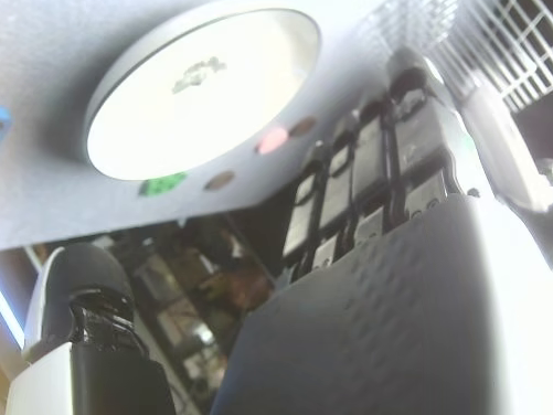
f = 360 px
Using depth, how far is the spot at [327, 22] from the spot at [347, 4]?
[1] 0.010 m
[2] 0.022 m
2
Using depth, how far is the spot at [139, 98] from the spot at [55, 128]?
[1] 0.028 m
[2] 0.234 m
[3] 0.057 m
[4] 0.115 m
3
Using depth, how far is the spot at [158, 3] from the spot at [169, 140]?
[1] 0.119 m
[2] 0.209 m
1
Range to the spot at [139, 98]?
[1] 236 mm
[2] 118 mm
1
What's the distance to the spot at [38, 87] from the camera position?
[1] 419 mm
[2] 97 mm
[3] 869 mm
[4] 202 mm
4
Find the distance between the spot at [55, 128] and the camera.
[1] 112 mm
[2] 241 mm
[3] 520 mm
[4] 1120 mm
2
